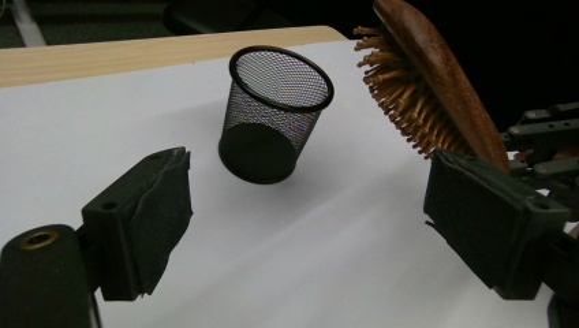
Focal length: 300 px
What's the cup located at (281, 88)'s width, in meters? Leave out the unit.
0.075
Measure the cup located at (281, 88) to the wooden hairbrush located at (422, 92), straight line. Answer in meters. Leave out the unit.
0.168
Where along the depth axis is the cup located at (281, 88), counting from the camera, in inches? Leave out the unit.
11.7
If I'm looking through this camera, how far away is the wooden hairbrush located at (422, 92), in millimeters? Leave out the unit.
154
